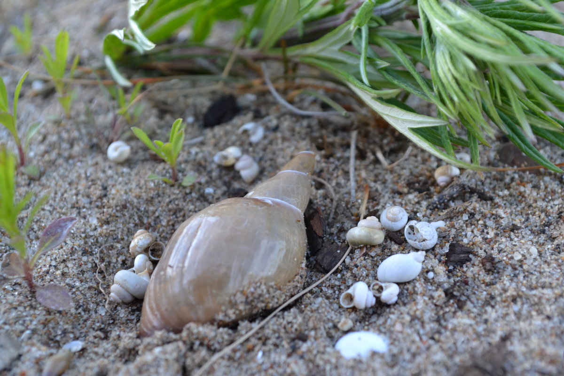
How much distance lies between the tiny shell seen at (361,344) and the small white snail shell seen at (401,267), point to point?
Around 18mm
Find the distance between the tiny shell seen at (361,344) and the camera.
Around 100mm
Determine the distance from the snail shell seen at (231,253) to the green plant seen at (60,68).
Around 75mm
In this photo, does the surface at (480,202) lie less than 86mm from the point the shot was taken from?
Nope
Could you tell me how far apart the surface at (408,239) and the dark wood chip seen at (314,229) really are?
Around 20mm
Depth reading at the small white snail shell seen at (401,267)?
Around 110mm
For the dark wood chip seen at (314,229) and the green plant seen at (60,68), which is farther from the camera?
The green plant
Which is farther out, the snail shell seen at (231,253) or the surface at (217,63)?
The surface at (217,63)
